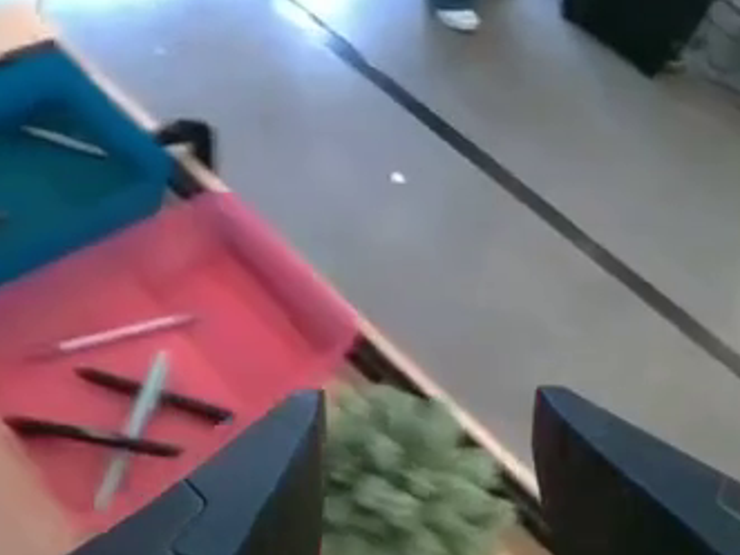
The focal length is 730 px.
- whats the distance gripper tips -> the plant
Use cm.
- Approximately 33.4 centimetres.
